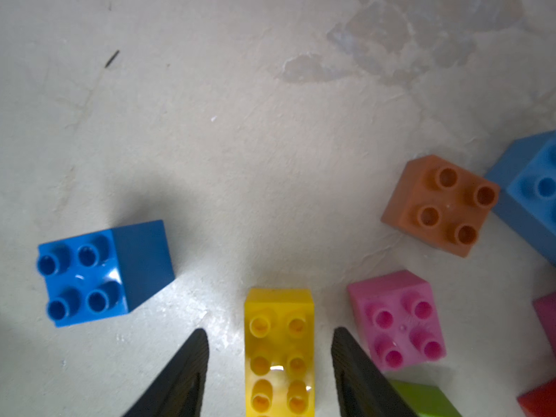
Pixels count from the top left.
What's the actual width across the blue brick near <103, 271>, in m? 0.032 m
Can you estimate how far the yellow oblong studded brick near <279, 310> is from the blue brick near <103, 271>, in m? 0.074 m
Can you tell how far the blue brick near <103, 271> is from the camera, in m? 0.094 m
